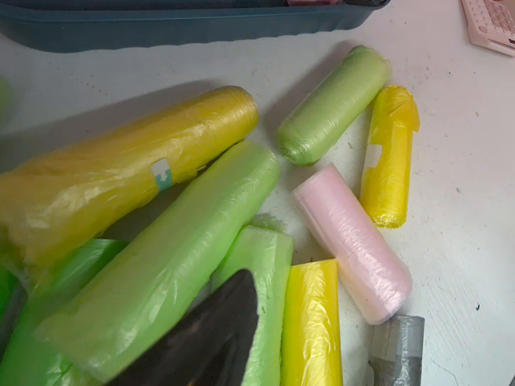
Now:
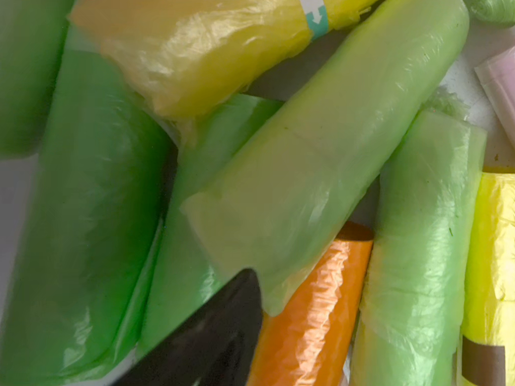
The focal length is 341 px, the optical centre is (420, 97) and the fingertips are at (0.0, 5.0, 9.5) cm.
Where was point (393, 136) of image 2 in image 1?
[221, 248]
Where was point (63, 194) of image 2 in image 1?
out of view
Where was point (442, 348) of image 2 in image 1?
out of view
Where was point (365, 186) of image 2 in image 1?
[198, 287]
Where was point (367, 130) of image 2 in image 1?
[200, 247]
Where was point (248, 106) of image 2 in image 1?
[99, 247]
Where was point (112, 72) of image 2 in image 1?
out of view
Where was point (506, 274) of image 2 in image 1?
[310, 337]
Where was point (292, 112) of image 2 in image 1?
[140, 243]
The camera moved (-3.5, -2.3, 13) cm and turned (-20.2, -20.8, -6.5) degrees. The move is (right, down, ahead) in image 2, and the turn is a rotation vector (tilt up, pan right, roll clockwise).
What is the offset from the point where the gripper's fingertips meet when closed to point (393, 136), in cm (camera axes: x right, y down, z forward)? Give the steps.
Match in image 1: (221, 248)
Lens distortion: small, but non-square pixels can throw off triangulation
Depth by eye ≈ 15.8 cm
Right of the camera = (x - centre x) × depth / focal length = (393 - 420) × 15.8 / 341 = -1.3 cm
Down from the camera = (y - centre y) × depth / focal length = (136 - 97) × 15.8 / 341 = 1.8 cm
Offset = (right, down, depth) - fingertips = (-1.3, 1.8, 15.8) - (0.0, 5.0, 9.5) = (-1.3, -3.2, 6.3) cm
Would closing now pinch that exact spot? no
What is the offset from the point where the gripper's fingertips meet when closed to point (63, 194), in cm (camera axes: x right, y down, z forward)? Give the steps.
Match in image 1: out of view, so can't triangulate
Depth by eye ≈ 13.3 cm
Right of the camera ≈ -14.0 cm
Down from the camera ≈ 3.6 cm
Offset = (right, down, depth) - fingertips = (-14.0, 3.6, 13.3) - (0.0, 5.0, 9.5) = (-14.0, -1.4, 3.8) cm
Would closing now pinch that exact spot? no
